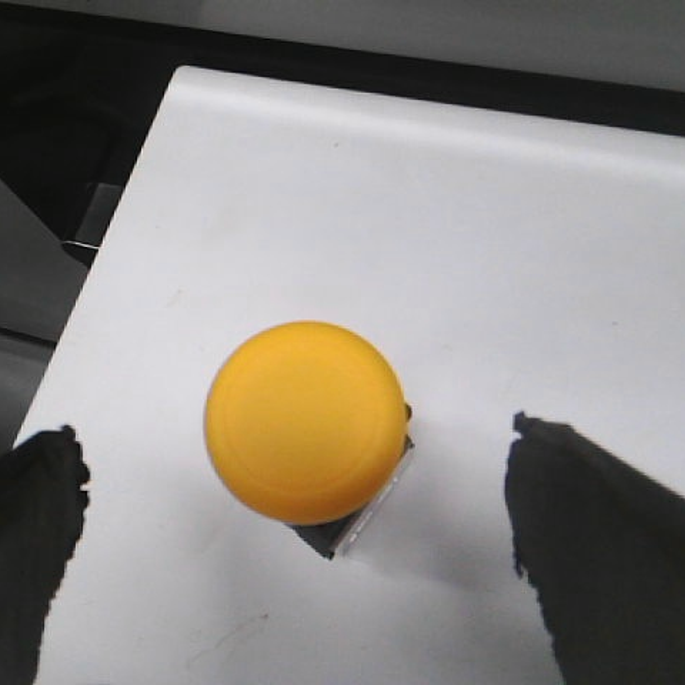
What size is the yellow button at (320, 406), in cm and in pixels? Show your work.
Actual size ≈ 3.7 cm
Edges: (234, 493), (376, 351)
Apparent size = √((376 − 234)² + (493 − 351)²) = 201 px
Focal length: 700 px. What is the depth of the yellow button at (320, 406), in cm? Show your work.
Depth = focal length × actual size / apparent size = 700 × 3.7 / 201 = 12.9 cm
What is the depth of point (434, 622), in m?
0.180
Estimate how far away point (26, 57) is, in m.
0.309
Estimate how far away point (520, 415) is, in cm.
19.7
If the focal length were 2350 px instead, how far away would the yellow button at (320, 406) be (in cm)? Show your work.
Depth = focal length × actual size / apparent size = 2350 × 3.7 / 201 = 43.3 cm
